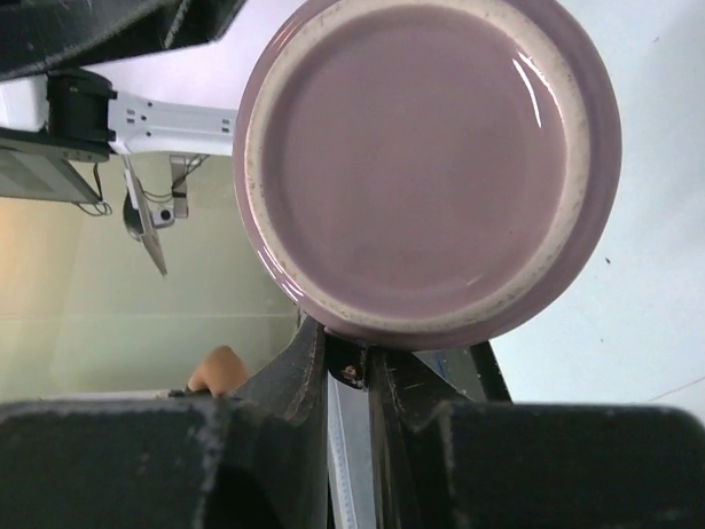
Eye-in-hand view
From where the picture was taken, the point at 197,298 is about 198.2 cm away.
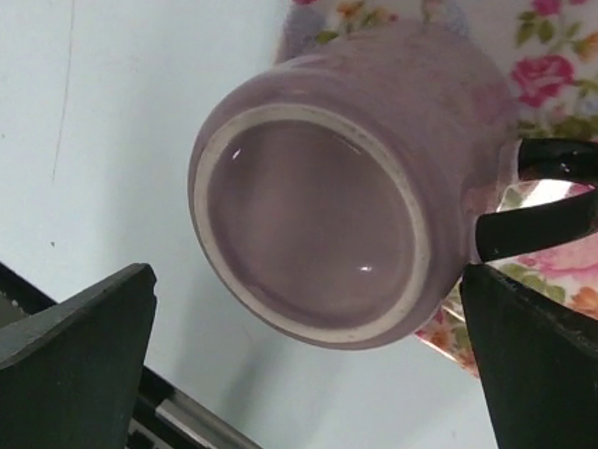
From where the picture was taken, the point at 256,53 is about 23.3 cm away.
